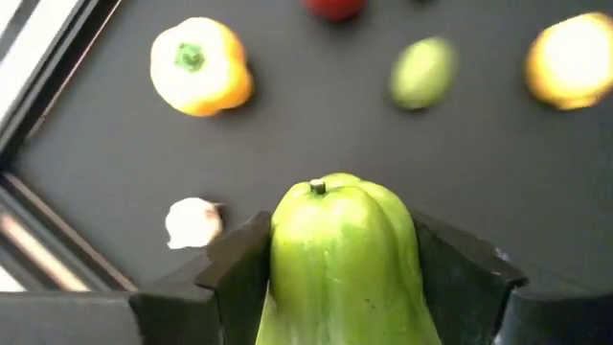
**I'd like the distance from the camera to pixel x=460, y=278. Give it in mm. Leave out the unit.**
72

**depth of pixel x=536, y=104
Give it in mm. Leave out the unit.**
280

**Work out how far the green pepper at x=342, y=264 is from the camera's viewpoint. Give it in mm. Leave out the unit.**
79

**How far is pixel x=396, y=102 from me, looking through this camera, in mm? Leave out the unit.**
298

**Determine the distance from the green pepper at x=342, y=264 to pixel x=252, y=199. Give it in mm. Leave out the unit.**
253

